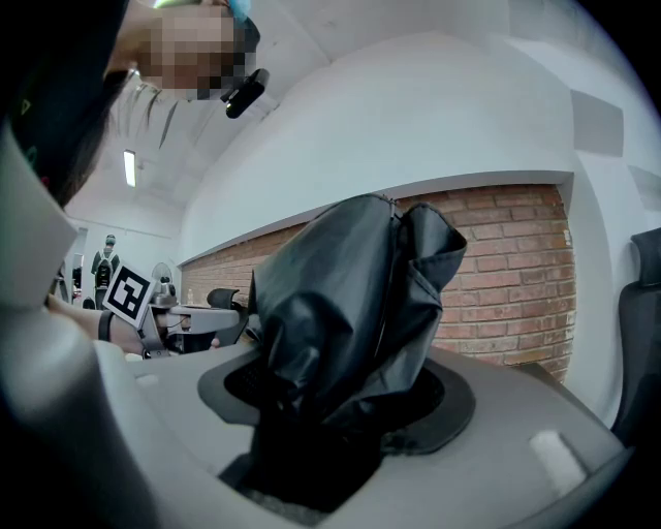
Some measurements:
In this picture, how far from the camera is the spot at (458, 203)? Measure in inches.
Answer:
18.3 inches
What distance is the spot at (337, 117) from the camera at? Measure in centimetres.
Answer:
63.3 centimetres
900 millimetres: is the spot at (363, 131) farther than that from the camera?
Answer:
Nope
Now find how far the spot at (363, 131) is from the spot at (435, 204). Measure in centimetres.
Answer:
42.8 centimetres
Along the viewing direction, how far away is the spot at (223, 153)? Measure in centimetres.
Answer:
168.4 centimetres
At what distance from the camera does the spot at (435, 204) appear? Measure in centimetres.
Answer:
51.0 centimetres
